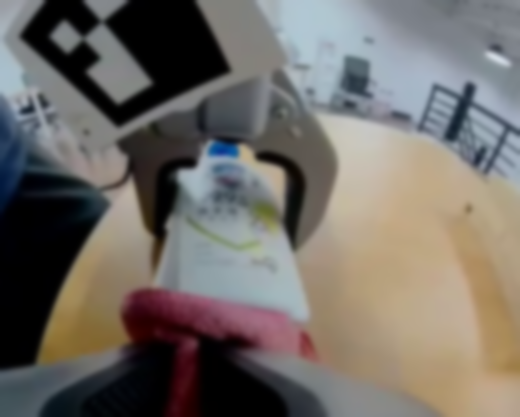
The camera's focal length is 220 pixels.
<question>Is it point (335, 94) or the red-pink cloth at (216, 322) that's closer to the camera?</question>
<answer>The red-pink cloth at (216, 322), I think.</answer>
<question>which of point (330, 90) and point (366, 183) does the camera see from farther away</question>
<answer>The farther one is point (330, 90).</answer>
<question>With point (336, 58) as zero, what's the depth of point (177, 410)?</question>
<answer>Estimated -348.5 centimetres.</answer>
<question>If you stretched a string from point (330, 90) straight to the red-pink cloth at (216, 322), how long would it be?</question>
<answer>I'd say 456.2 centimetres.</answer>
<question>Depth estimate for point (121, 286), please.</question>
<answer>Roughly 14.3 centimetres from the viewpoint.</answer>
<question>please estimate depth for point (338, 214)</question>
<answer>I'd estimate 27.7 centimetres.</answer>
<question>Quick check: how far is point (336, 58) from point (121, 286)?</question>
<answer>Roughly 457.7 centimetres in a straight line.</answer>
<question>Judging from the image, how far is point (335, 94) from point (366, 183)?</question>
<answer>Best guess: 428.8 centimetres.</answer>
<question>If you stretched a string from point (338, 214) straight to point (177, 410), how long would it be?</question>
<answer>25.9 centimetres or so.</answer>
